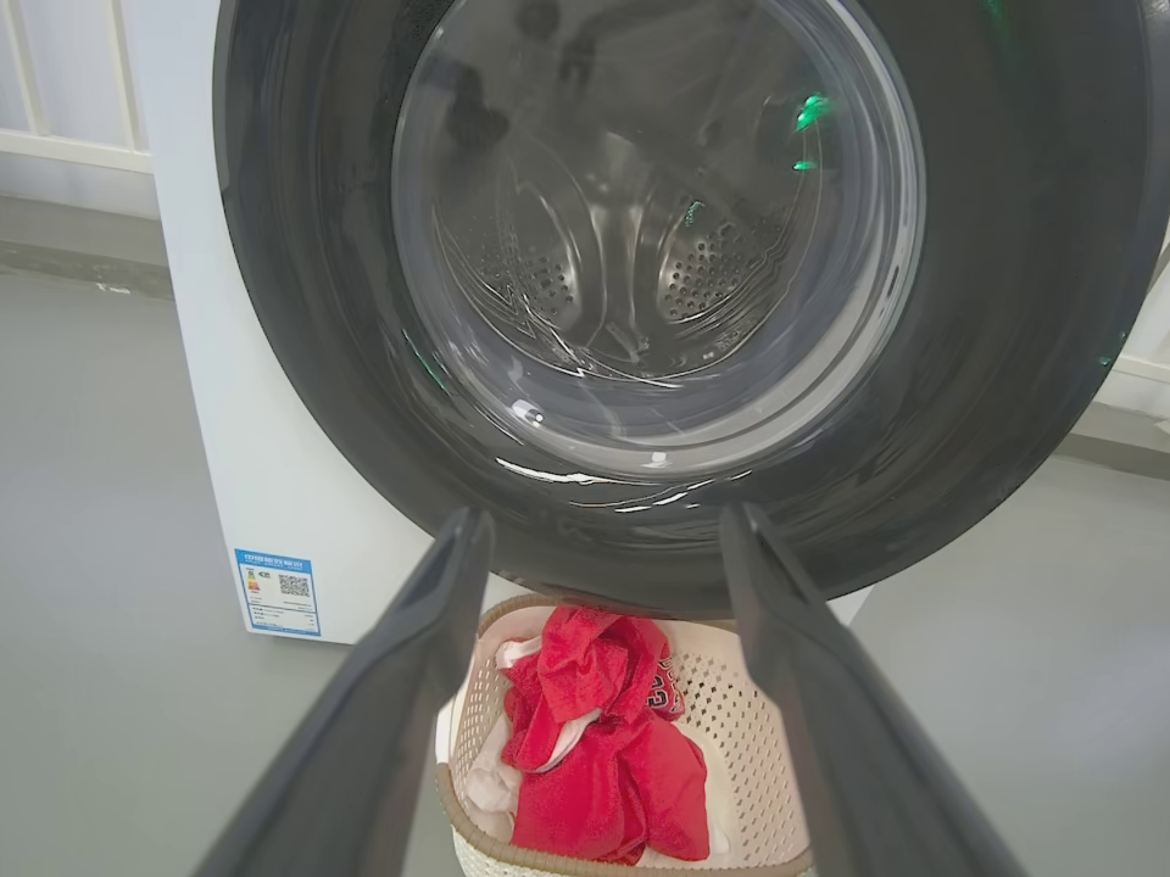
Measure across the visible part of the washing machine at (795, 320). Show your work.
True size ~ 58.2 cm
Opposite edges: (180, 320), (1132, 320)
Size in the image = 1132 - 180 = 952 px
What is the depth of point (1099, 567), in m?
1.078
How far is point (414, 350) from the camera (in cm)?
41.7
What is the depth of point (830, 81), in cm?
34.5
